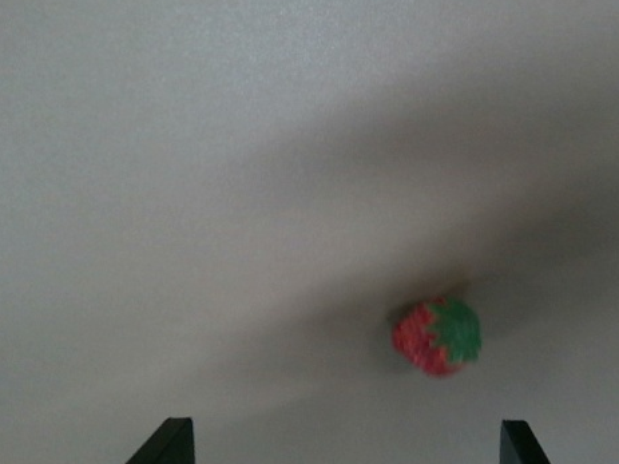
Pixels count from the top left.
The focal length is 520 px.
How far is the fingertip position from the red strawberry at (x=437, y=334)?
54 mm
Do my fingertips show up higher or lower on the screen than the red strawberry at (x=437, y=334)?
lower
